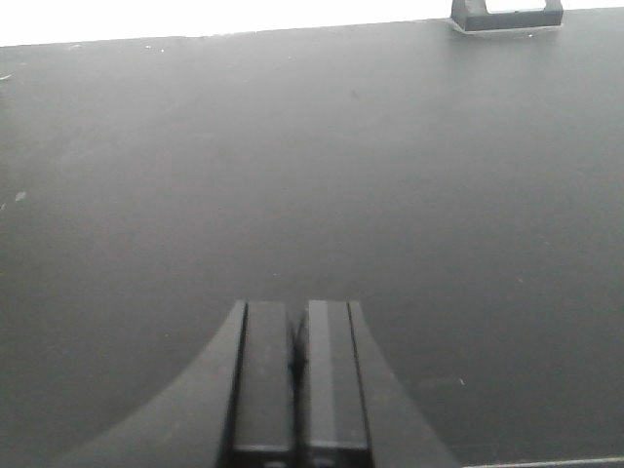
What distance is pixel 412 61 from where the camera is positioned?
64.4 centimetres

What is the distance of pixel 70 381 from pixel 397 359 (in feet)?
0.612

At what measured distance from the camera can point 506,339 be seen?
0.256 meters

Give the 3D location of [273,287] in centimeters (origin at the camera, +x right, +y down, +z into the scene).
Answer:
(-1.7, 4.7, 30.4)

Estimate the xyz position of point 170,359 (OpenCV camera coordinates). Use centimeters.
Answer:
(-7.0, 7.9, 26.1)

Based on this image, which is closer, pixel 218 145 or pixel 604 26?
pixel 218 145

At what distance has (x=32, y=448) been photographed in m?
0.238

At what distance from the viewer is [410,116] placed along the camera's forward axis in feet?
1.649

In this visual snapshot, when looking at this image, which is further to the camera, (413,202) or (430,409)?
(413,202)

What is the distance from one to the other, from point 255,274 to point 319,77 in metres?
0.361

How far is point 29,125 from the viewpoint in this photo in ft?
1.887

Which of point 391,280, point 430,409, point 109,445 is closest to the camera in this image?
point 109,445

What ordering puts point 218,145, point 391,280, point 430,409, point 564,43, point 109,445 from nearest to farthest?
point 109,445, point 430,409, point 391,280, point 218,145, point 564,43

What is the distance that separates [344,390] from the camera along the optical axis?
0.272 ft

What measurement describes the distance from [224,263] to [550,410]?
216 mm

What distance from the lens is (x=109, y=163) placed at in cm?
47.6

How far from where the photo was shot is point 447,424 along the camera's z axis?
219 mm

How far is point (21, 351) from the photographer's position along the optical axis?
29.3cm

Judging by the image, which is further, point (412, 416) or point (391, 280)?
point (391, 280)

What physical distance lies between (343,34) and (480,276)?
608mm

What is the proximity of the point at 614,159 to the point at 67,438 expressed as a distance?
444 mm

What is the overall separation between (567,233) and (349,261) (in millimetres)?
163

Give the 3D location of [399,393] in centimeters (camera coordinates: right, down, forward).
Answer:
(1.7, 3.1, 8.2)
